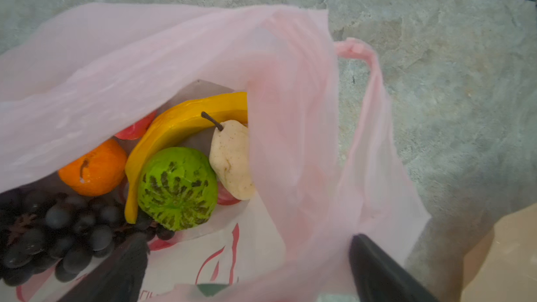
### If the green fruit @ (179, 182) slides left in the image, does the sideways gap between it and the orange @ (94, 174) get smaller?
Yes

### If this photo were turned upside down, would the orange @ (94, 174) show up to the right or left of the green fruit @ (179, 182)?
Right

